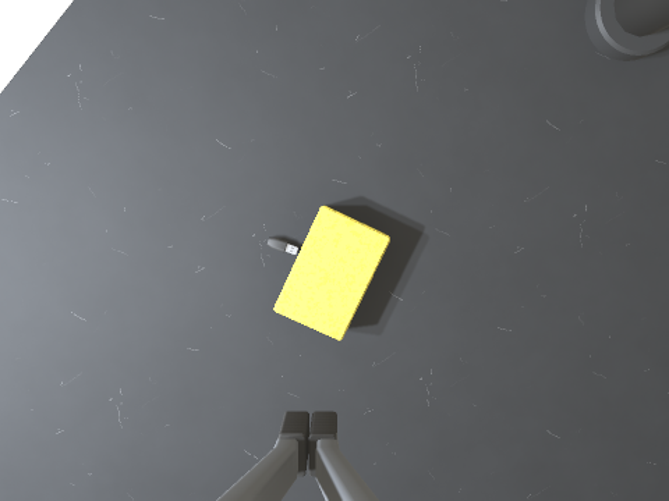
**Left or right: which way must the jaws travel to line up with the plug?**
Left

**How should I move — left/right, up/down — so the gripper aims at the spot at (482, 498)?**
17.1 centimeters right, 25.8 centimeters down

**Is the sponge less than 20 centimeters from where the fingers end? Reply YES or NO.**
NO

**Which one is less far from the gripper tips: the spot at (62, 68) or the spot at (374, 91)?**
The spot at (374, 91)

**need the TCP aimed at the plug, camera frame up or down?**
Up

